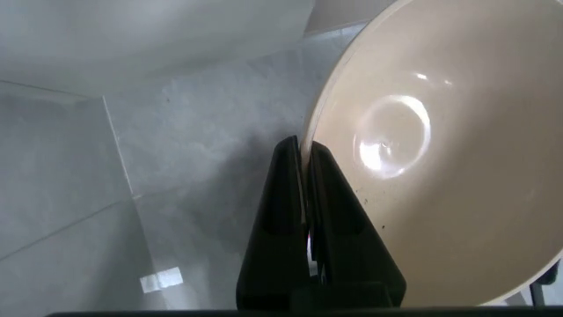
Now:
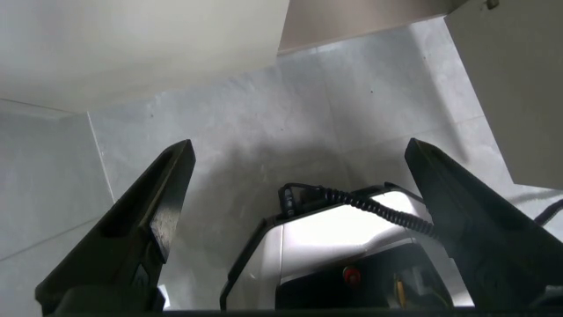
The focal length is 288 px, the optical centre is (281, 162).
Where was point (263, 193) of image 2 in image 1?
hidden
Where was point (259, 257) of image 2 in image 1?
hidden
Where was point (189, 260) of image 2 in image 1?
[205, 246]
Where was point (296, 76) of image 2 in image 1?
[318, 60]
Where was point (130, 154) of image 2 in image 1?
[146, 139]
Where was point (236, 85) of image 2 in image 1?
[254, 70]
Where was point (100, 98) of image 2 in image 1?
[116, 83]
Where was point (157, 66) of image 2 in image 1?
[175, 51]
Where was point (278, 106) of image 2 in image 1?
[298, 92]
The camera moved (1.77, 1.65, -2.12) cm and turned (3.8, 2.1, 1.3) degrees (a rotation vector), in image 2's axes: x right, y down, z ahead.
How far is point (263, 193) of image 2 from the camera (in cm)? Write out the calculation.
In image 1: hidden, so can't triangulate
Depth ~ 67.1 cm
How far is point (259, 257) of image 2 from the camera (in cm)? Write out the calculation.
In image 1: hidden, so can't triangulate
Depth ~ 46.4 cm
